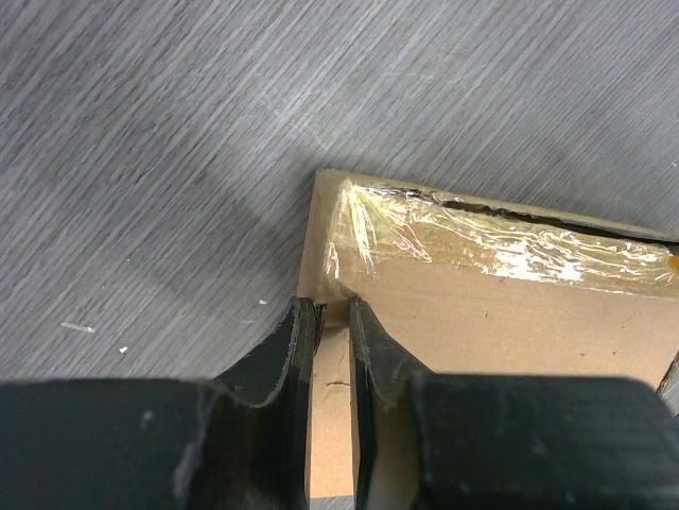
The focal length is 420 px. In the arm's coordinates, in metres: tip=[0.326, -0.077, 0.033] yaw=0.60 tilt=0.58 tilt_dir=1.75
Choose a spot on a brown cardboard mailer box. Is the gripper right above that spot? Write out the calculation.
Brown cardboard mailer box: at (484, 286)
Going straight down, the gripper lands at: (331, 308)
Offset right in the picture ~ 0.061 m
Offset up in the picture ~ 0.003 m
Picture right, in the arm's axes = (cos(yaw), sin(yaw)) = (cos(0.60), sin(0.60)) = (0.825, 0.565)
Picture up, in the arm's axes = (-sin(yaw), cos(yaw)) = (-0.565, 0.825)
Move = offset right * picture right + offset up * picture up = 0.061 * (0.825, 0.565) + 0.003 * (-0.565, 0.825) = (0.049, 0.037) m
Target = tip + move = (0.326, -0.077) + (0.049, 0.037) = (0.375, -0.040) m
Length of the move = sqrt(0.049**2 + 0.037**2) = 0.061 m
Lined up (within 0.02 m)? 0.061 >= 0.02, so no
